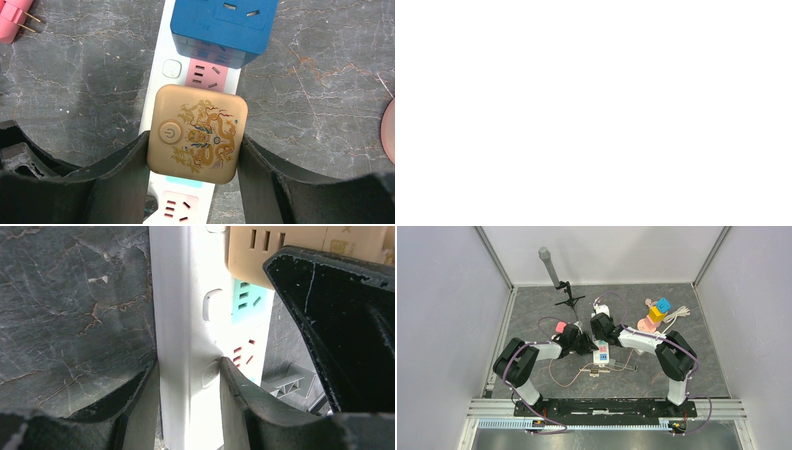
How far is it from the white power strip at pixel <182, 279> over to the surface at <264, 228>? (in cm) Just the number. Answer: 3.9
What is the depth value of the white power strip at pixel <182, 279>? (in cm) Just the number. Answer: 11.0
Is it the case that the surface at <201, 308> lies farther from the camera than the surface at <303, 250>? Answer: yes
i need the depth for the surface at <385, 358>
(in cm) Just the number. Answer: 7.7
What is the depth value of the surface at <136, 391>? (in cm) Just the number. Answer: 9.4
Work out how far the surface at <221, 268> is from the camera's viewpoint. (in cm) Just the number. Answer: 11.9
How far would I have to move to get from the surface at <303, 250> to the surface at <385, 358> in a straight line? (in cm) Just the number. Answer: 4.2
What's the range from the camera to the surface at <137, 233>? (in cm) Just the number. Answer: 11.5
